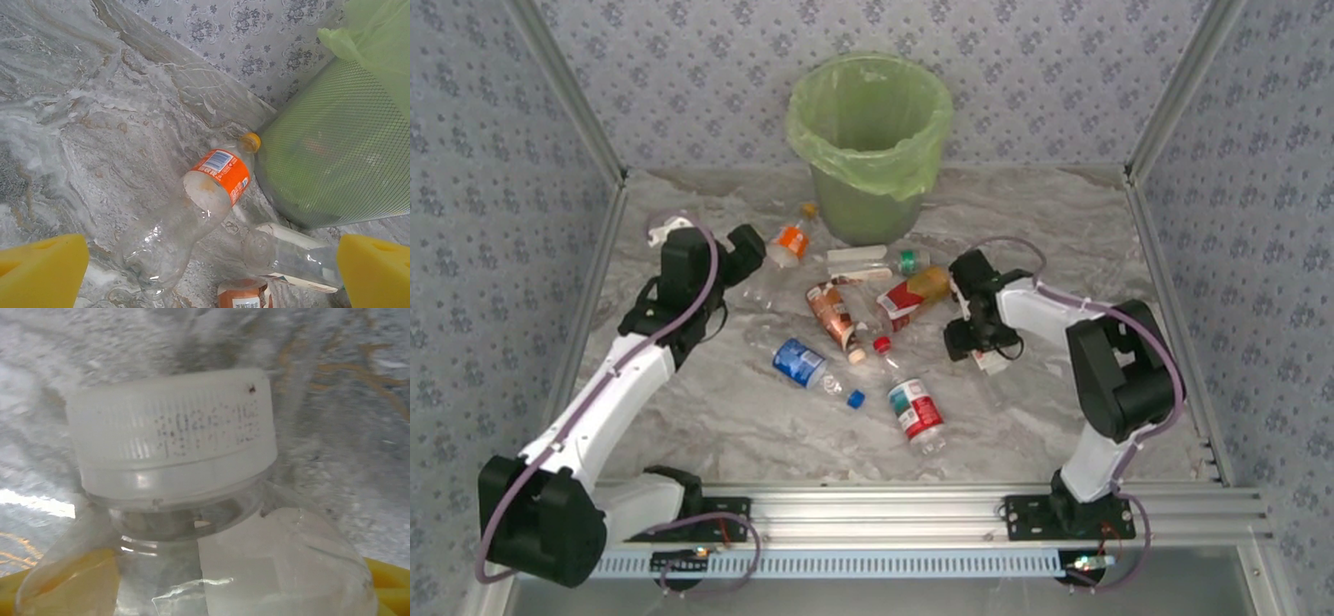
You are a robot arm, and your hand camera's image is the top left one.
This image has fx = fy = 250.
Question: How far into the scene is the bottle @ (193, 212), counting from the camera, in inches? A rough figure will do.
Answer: Roughly 10 inches

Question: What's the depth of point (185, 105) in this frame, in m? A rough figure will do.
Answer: Roughly 0.41 metres

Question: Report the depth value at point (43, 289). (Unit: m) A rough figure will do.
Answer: Roughly 0.07 metres

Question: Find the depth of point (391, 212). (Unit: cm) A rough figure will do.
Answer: Roughly 31 centimetres

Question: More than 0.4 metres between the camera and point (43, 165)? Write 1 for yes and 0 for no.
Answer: 0

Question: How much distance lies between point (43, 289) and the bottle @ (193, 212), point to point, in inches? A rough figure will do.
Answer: Roughly 8 inches

